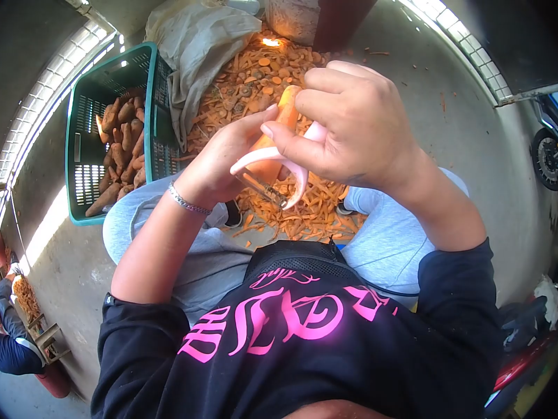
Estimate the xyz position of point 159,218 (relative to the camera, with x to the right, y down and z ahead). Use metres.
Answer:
(-0.125, 0.009, 0.199)

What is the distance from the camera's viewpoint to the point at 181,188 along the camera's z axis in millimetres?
190

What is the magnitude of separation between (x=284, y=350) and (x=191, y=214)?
162 millimetres

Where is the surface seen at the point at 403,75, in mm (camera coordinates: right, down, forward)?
(559, -580, 687)

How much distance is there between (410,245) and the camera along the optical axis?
31.4cm

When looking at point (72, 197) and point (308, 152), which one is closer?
point (308, 152)

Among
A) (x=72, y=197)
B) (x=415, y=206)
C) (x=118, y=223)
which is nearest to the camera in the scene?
(x=415, y=206)

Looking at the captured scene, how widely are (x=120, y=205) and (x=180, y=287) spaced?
0.561 ft

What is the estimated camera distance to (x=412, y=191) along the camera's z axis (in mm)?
163

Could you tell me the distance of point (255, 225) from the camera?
742 millimetres

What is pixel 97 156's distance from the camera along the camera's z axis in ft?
1.759

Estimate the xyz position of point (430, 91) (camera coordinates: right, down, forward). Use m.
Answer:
(0.722, -0.547, 0.706)

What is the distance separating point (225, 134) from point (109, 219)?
26.4 centimetres

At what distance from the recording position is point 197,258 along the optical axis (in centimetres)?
34.1

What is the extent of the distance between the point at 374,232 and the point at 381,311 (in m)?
0.211

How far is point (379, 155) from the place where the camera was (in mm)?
134

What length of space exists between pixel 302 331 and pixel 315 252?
0.167 metres

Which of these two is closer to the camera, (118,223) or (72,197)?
(118,223)

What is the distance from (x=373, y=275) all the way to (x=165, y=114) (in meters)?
0.646

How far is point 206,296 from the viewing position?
33.2 cm

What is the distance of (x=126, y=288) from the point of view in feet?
0.695

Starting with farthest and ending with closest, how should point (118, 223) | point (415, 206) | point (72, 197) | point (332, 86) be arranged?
point (72, 197), point (118, 223), point (415, 206), point (332, 86)
